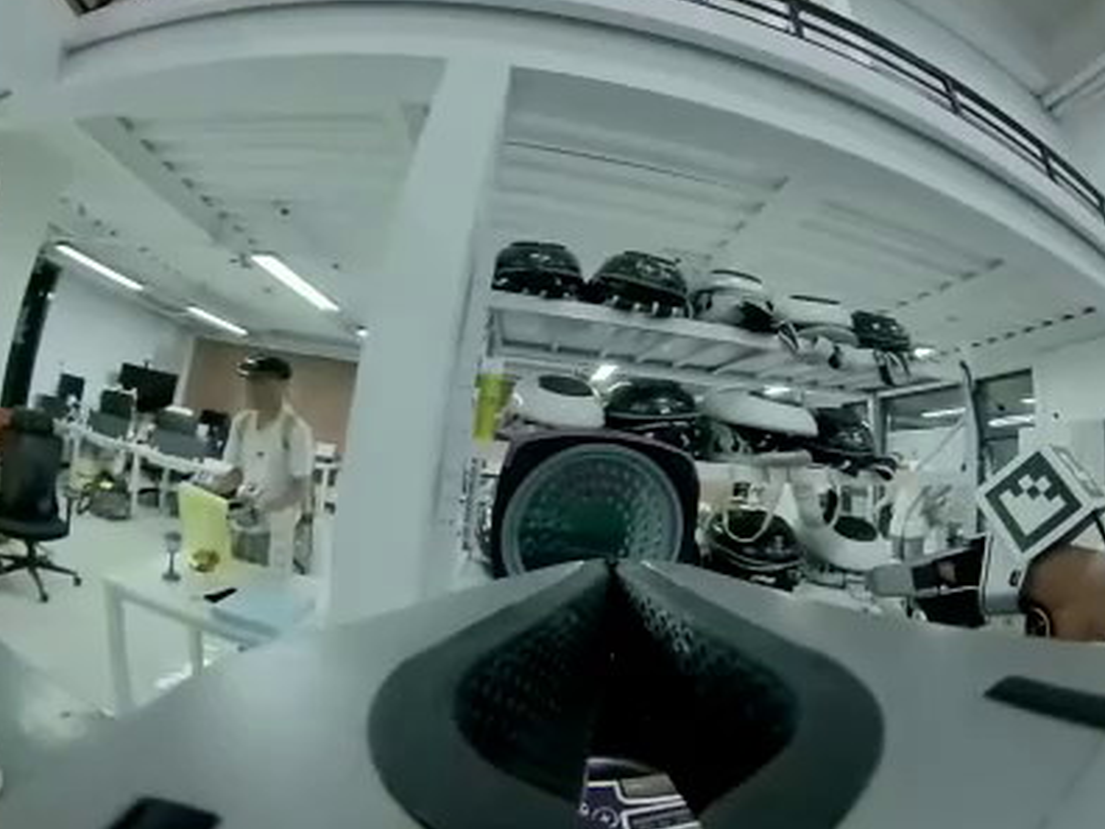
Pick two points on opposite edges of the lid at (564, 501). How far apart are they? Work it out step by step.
Physical size ≈ 26.3 cm
Edge pixels: (491, 508), (697, 489)
Size in pixels = √((697 - 491)² + (508 - 489)²) = 207 px
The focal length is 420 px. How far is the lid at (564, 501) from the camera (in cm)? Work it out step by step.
Depth = focal length · physical size / size in pixels = 420 · 26.3 / 207 = 53.4 cm
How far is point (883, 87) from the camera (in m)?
1.465
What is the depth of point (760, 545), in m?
1.304
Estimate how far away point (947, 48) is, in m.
2.577
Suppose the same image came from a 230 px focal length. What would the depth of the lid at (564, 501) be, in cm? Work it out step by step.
Depth = focal length · physical size / size in pixels = 230 · 26.3 / 207 = 29.2 cm
